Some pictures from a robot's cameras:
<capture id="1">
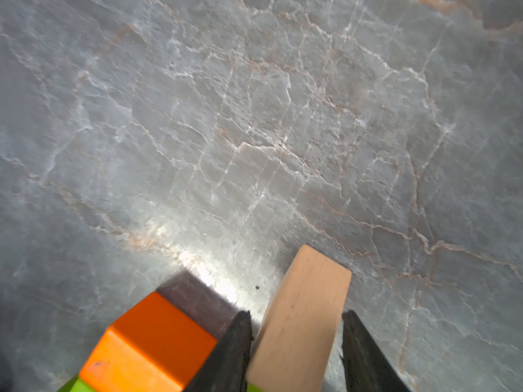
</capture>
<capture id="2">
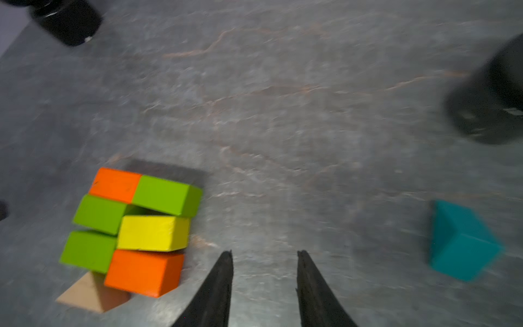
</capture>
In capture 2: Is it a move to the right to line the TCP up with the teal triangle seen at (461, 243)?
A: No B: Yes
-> B
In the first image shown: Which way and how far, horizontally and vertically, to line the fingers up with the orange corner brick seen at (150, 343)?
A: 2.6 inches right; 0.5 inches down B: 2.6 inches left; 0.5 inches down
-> B
